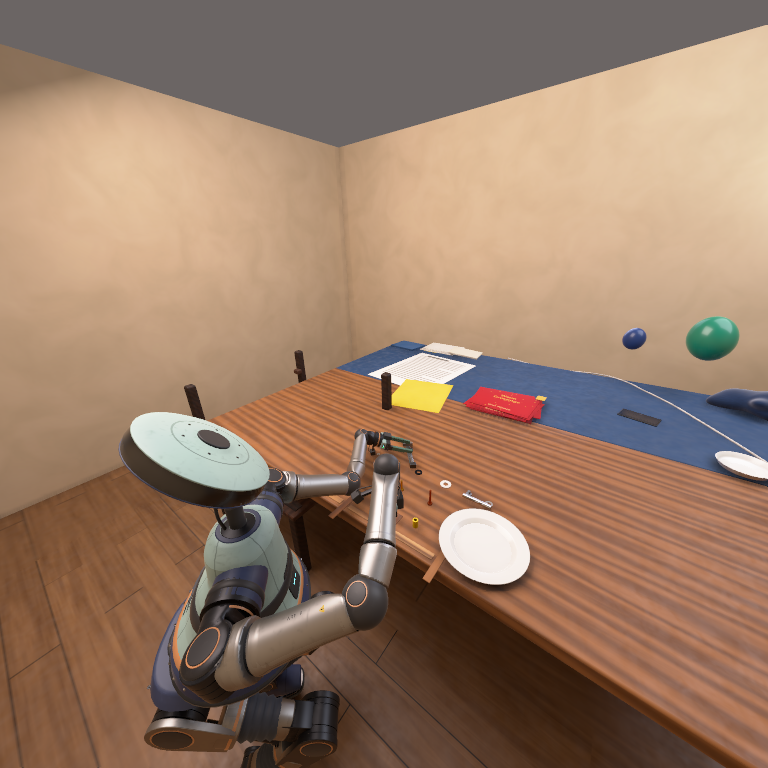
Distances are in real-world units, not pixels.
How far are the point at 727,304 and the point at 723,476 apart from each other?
1618 millimetres

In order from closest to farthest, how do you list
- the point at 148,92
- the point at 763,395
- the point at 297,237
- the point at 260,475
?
the point at 260,475 → the point at 763,395 → the point at 148,92 → the point at 297,237

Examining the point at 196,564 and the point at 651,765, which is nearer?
the point at 651,765

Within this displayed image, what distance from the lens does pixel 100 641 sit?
1.426 m

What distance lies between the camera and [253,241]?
3.060 m

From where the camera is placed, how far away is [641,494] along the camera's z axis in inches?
47.39

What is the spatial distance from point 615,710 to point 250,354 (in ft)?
11.437

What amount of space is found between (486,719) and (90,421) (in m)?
3.047

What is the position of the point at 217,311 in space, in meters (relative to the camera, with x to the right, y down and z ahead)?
(-1.571, -0.684, 2.937)

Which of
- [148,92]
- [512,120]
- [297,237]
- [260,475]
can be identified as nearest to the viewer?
[260,475]

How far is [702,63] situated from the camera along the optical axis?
189.6 cm

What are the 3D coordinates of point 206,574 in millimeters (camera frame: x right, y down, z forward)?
(-440, 472, 771)

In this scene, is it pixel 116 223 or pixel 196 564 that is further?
pixel 116 223

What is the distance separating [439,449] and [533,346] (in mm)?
2048

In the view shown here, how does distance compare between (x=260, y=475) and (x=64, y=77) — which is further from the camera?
(x=64, y=77)

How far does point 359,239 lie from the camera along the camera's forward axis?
151.46 inches

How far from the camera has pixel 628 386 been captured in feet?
6.908

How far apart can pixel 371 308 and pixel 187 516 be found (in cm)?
298.2

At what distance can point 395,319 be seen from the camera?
3.919 meters

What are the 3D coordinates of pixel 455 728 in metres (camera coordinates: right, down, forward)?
(0.262, 1.261, 1.139)

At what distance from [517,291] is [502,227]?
593 millimetres

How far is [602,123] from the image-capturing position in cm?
223.9

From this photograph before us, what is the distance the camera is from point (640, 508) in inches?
44.91
